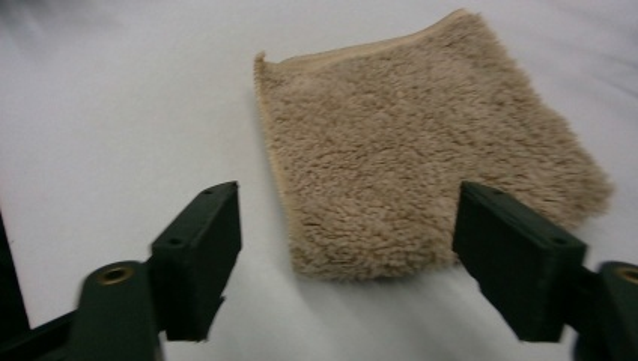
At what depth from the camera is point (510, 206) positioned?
0.079 m

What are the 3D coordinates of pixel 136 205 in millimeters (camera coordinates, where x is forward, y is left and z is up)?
(162, 91, -13)

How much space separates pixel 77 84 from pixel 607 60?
327 mm

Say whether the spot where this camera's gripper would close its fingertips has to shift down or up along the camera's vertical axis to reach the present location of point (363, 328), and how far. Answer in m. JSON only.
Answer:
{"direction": "down", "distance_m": 0.050}

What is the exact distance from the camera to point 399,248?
127mm

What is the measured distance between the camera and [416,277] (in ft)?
0.431

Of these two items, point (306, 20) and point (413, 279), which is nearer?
point (413, 279)

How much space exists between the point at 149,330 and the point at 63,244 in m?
0.141

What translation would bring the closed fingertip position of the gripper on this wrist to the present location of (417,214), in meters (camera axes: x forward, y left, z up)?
(0.019, -0.031, -0.007)

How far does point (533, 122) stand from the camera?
14.8 cm

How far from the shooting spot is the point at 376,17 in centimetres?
22.6

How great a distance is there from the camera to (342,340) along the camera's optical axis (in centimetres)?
12.2

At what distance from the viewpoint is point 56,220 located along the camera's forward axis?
16.2 cm

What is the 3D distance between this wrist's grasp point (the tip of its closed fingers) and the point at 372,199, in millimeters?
28

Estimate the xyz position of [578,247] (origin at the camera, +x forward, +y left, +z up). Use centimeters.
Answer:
(6.4, -5.1, -1.3)

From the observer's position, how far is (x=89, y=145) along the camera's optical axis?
187 millimetres

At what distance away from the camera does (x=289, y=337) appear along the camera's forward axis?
0.124 m

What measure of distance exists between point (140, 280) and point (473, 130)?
0.142 meters

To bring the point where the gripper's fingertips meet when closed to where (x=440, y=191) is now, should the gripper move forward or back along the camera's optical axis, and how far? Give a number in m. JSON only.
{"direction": "forward", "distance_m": 0.023}

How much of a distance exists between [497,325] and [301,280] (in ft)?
0.248

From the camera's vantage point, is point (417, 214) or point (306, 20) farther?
point (306, 20)

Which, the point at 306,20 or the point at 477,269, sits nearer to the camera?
the point at 477,269

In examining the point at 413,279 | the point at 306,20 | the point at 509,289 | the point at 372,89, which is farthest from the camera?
the point at 306,20

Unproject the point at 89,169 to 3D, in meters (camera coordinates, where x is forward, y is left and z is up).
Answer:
(0.177, 0.125, 0.006)

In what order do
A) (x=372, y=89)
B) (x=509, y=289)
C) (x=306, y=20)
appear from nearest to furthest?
(x=509, y=289) → (x=372, y=89) → (x=306, y=20)

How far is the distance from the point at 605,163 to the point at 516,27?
10.6cm

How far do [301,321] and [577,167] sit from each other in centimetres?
13.1
